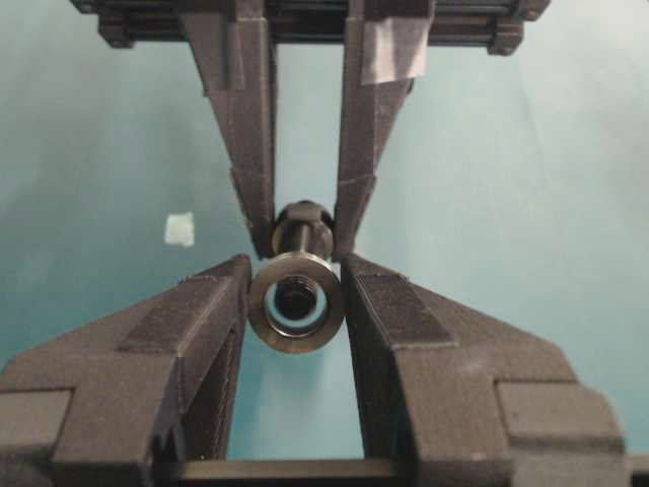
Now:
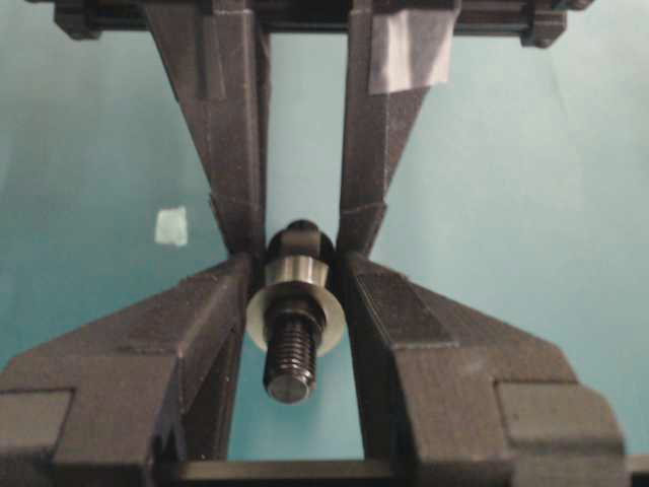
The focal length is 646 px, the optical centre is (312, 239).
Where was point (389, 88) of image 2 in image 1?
[378, 80]
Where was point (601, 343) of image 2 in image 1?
[569, 330]
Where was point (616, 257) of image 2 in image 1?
[581, 257]
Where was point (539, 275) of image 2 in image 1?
[512, 271]
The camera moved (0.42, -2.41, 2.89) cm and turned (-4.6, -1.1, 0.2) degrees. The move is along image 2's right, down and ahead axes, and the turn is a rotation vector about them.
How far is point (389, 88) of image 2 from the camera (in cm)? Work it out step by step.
Match in image 1: (378, 80)
Lens distortion: small
With the camera's turn undone = (378, 80) rotated by (4.6, 1.1, -0.2) degrees = (392, 23)
Shift in y = 23 − 88 = -65 px
Pixels from centre = 23 − 239 = -216 px
Depth = (focal length × move down − pixels from centre × move ahead) / shift = (646 × (-2.41) − (-216) × 2.89) / (-65) = (-1556.86 − (-624.24)) / (-65) = -932.62 / (-65) = 14.3 cm
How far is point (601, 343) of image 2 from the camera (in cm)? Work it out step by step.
Match in image 1: (569, 330)
Lens distortion: small
With the camera's turn undone = (569, 330) rotated by (4.6, 1.1, -0.2) degrees = (582, 277)
Shift in y = 277 − 343 = -66 px
Pixels from centre = 277 − 239 = 38 px
Depth = (focal length × move down − pixels from centre × move ahead) / shift = (646 × (-2.41) − 38 × 2.89) / (-66) = (-1556.86 − 109.82) / (-66) = -1666.68 / (-66) = 25.3 cm
